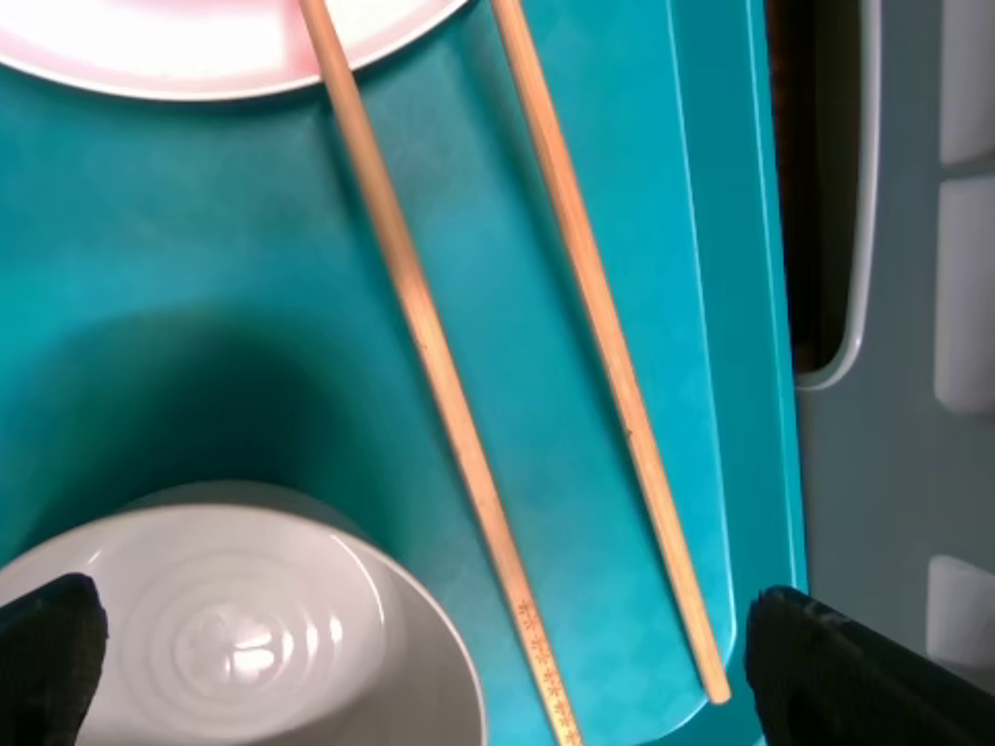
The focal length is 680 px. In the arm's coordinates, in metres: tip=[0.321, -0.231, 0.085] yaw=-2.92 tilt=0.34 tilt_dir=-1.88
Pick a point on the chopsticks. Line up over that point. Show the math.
Chopsticks: at (448, 394)
Where the gripper would land: (368, 447)
Error right in the image ≈ 0.017 m
Error up in the image ≈ 0.018 m
Image right, in the arm's axes = (cos(yaw), sin(yaw)) = (cos(-2.92), sin(-2.92)) = (-0.976, -0.220)
Image up, in the arm's axes = (-sin(yaw), cos(yaw)) = (0.220, -0.976)
Move = error right × image right + error up × image up = 0.017 × (-0.976, -0.220) + 0.018 × (0.220, -0.976) = (-0.013, -0.021) m
Goal = tip + move = (0.321, -0.231) + (-0.013, -0.021) = (0.308, -0.252) m
Distance to move = √((-0.013)² + (-0.021)²) = 0.025 m
Lined up already (within 0.02 m)? 0.025 ≥ 0.02, so no
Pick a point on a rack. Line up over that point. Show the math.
Rack: at (987, 247)
Where the gripper would land: (368, 447)
Error right in the image ≈ 0.122 m
Error up in the image ≈ 0.054 m
Image right, in the arm's axes = (cos(yaw), sin(yaw)) = (cos(-2.92), sin(-2.92)) = (-0.976, -0.220)
Image up, in the arm's axes = (-sin(yaw), cos(yaw)) = (0.220, -0.976)
Move = error right × image right + error up × image up = 0.122 × (-0.976, -0.220) + 0.054 × (0.220, -0.976) = (-0.107, -0.080) m
Goal = tip + move = (0.321, -0.231) + (-0.107, -0.080) = (0.214, -0.311) m
Distance to move = √((-0.107)² + (-0.080)²) = 0.134 m
Lined up already (within 0.02 m)? 0.134 ≥ 0.02, so no
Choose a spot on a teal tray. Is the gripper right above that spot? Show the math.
Teal tray: at (13, 247)
Where the gripper would land: (368, 447)
Error right in the image ≈ -0.084 m
Error up in the image ≈ 0.052 m
Image right, in the arm's axes = (cos(yaw), sin(yaw)) = (cos(-2.92), sin(-2.92)) = (-0.976, -0.220)
Image up, in the arm's axes = (-sin(yaw), cos(yaw)) = (0.220, -0.976)
Move = error right × image right + error up × image up = -0.084 × (-0.976, -0.220) + 0.052 × (0.220, -0.976) = (0.093, -0.032) m
Goal = tip + move = (0.321, -0.231) + (0.093, -0.032) = (0.414, -0.263) m
Distance to move = √(0.093² + (-0.032)²) = 0.098 m
Lined up (within 0.02 m)? 0.098 ≥ 0.02, so no
